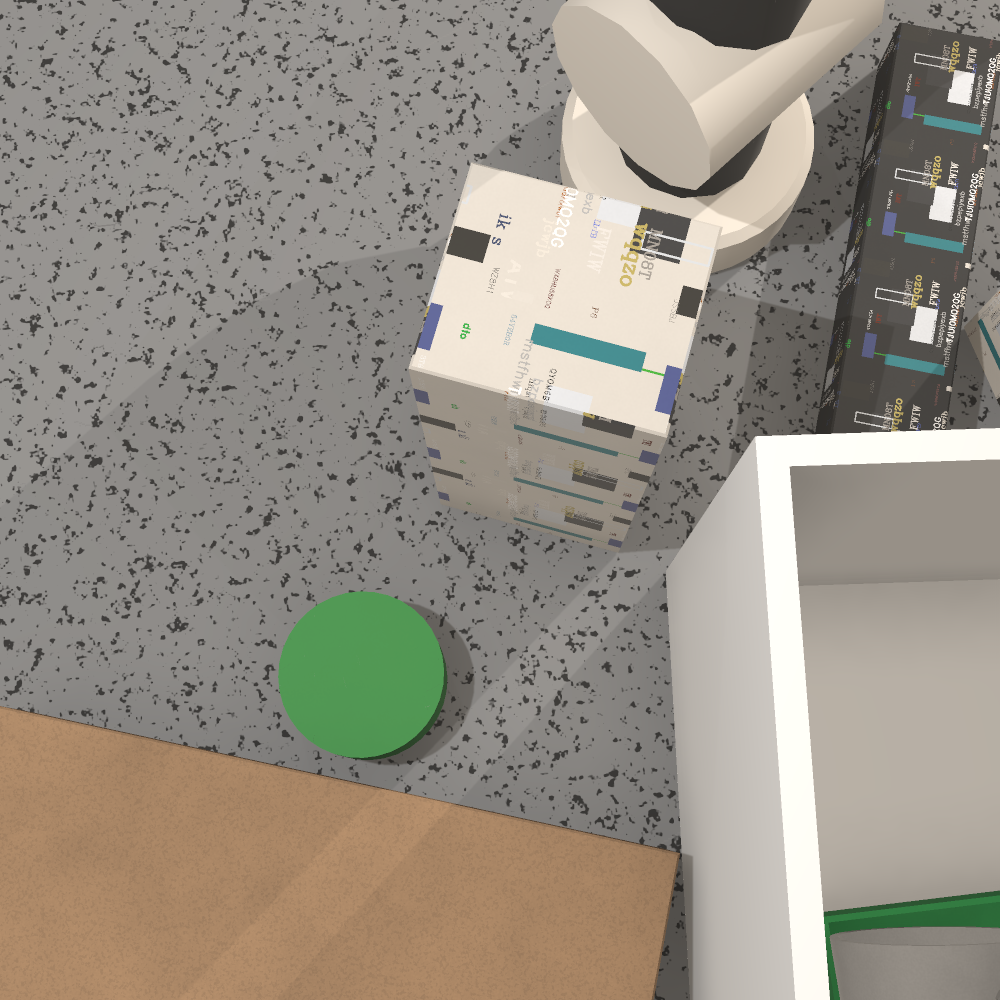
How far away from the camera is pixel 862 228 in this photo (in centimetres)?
58.2

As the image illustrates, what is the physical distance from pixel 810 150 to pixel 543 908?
1.040 feet

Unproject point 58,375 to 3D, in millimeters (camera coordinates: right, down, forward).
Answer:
(-185, -52, 605)

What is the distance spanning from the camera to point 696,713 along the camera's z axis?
19.86 inches

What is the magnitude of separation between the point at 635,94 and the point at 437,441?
5.42 inches

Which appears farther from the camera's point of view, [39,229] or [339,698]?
[39,229]

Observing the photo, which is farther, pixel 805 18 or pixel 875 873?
pixel 875 873

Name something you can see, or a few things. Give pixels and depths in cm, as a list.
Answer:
- box [556,352]: 40.7 cm

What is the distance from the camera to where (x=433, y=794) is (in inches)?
22.38

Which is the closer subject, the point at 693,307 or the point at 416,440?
the point at 693,307

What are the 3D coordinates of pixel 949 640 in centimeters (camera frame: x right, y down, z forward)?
(17.9, 5.6, 57.6)

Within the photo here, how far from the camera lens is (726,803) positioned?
0.441 metres

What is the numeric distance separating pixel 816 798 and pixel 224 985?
23.4 cm

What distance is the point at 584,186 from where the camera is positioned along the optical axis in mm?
585

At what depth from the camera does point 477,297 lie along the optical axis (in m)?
0.411

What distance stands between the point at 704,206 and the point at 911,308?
0.091m

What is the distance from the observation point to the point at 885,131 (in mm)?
584

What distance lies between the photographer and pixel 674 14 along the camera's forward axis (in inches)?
18.18
